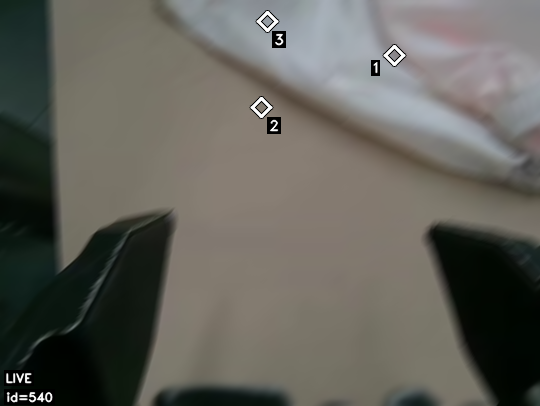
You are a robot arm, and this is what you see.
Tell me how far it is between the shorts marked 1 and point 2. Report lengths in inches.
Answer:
5.0
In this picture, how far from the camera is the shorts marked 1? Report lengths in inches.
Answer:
13.1
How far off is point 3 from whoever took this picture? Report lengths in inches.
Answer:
13.0
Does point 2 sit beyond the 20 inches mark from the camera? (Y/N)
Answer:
N
